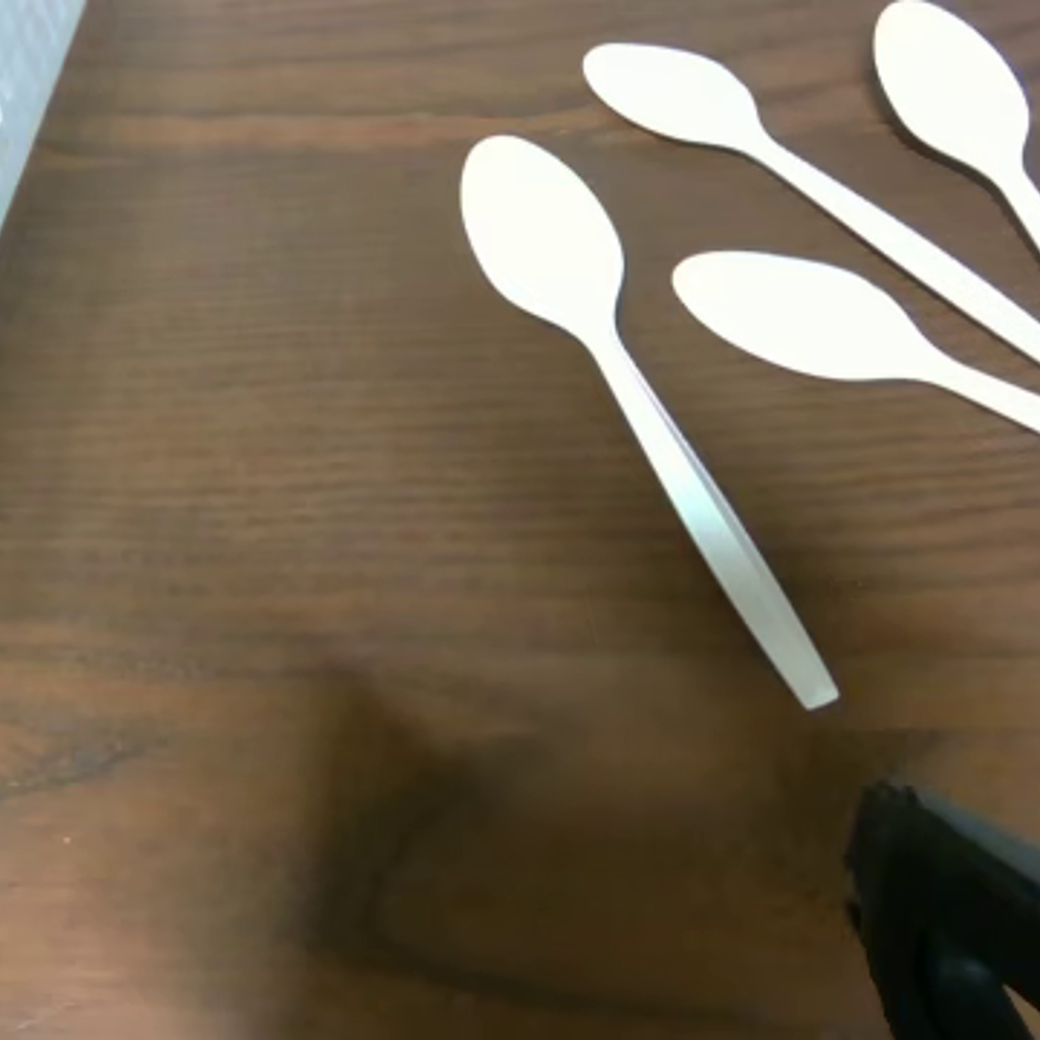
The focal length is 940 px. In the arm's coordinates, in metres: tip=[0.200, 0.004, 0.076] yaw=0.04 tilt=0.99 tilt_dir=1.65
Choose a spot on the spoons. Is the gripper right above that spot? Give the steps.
Spoons: at (634, 405)
Where the gripper would land: (423, 965)
Gap right in the image ≈ 0.053 m
Gap up in the image ≈ 0.124 m
Image right, in the arm's axes = (cos(yaw), sin(yaw)) = (cos(0.04), sin(0.04)) = (0.999, 0.040)
Image up, in the arm's axes = (-sin(yaw), cos(yaw)) = (-0.040, 0.999)
Move = gap right * image right + gap up * image up = 0.053 * (0.999, 0.040) + 0.124 * (-0.040, 0.999) = (0.048, 0.126) m
Target = tip + move = (0.200, 0.004) + (0.048, 0.126) = (0.248, 0.130) m
Distance to move = sqrt(0.048^2 + 0.126^2) = 0.135 m
Lined up (within 0.02 m)? 0.135 >= 0.02, so no
